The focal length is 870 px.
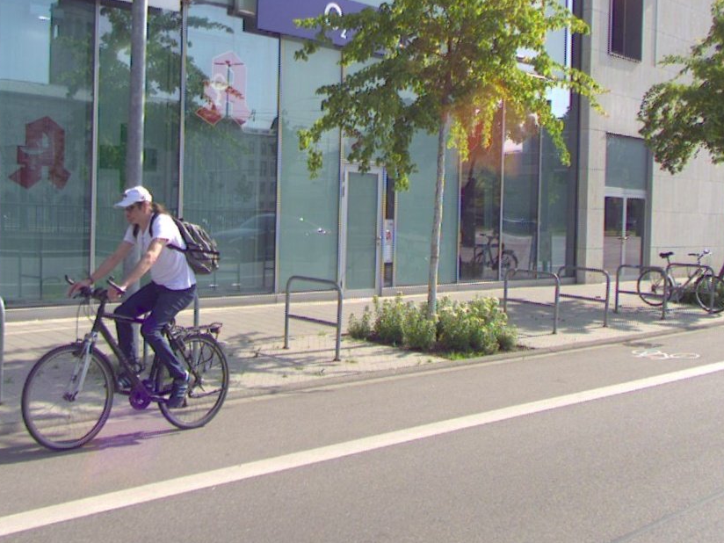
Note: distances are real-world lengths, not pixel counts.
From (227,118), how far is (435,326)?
7.79m

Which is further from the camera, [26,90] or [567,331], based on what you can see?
[567,331]

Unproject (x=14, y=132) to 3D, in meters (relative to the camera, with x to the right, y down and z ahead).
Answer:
(-4.63, -1.78, 11.08)

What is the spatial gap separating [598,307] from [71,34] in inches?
427

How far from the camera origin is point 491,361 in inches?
411

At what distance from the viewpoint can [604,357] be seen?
36.5ft

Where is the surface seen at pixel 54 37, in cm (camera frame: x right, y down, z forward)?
(-575, -423, 1558)

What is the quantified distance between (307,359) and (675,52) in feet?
60.2

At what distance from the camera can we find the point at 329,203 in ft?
50.0

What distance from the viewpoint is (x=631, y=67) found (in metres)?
22.4

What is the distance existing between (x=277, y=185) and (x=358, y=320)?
3.44m

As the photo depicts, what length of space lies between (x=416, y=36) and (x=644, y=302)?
8.70 meters

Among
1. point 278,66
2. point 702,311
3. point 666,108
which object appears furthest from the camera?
point 666,108

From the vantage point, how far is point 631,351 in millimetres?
11546

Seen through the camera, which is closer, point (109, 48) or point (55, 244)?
point (55, 244)

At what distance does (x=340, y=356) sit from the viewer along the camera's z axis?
32.1 feet

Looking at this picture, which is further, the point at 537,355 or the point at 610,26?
the point at 610,26

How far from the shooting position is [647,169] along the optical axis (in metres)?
23.6

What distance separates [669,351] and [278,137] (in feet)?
21.3

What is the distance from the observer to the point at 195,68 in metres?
17.0

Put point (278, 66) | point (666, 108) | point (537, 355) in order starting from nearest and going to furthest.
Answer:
point (537, 355) → point (278, 66) → point (666, 108)

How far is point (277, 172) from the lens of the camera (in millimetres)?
14174

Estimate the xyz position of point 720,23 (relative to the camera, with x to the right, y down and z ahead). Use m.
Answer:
(7.12, -4.84, 18.48)
